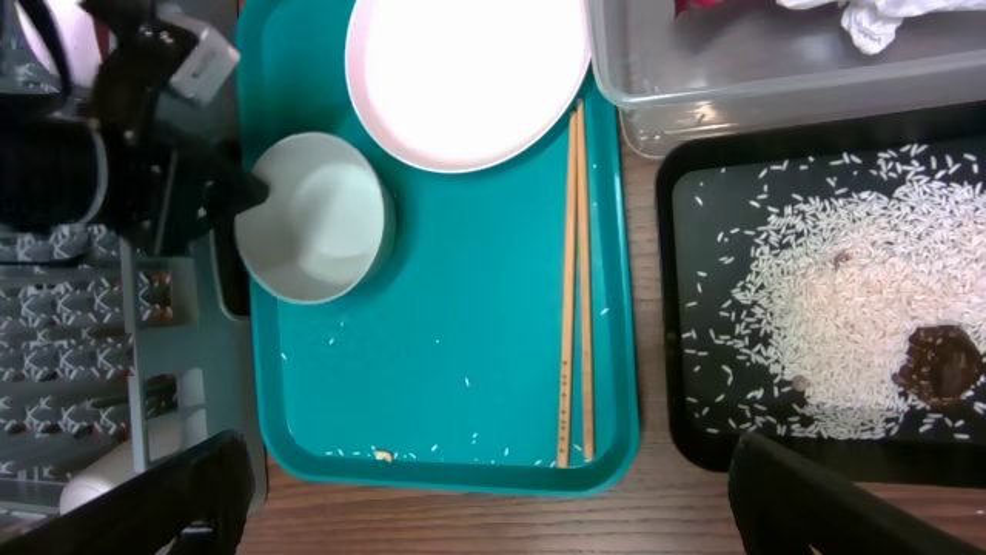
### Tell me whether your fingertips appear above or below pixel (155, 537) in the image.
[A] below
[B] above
[B] above

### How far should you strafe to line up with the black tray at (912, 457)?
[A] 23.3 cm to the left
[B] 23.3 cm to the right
[B] 23.3 cm to the right

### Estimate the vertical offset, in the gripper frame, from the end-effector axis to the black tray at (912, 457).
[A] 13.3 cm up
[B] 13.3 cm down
[B] 13.3 cm down

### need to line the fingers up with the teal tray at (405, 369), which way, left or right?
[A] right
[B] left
[B] left

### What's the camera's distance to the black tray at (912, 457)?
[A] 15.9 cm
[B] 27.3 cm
[B] 27.3 cm

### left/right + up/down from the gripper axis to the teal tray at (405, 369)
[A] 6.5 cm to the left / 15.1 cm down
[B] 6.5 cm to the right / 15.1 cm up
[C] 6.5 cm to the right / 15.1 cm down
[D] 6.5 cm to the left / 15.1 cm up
[A] 6.5 cm to the left / 15.1 cm down

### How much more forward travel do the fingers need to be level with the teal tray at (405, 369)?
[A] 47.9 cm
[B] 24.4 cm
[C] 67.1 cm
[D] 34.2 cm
[B] 24.4 cm

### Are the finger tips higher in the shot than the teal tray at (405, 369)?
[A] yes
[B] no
[B] no

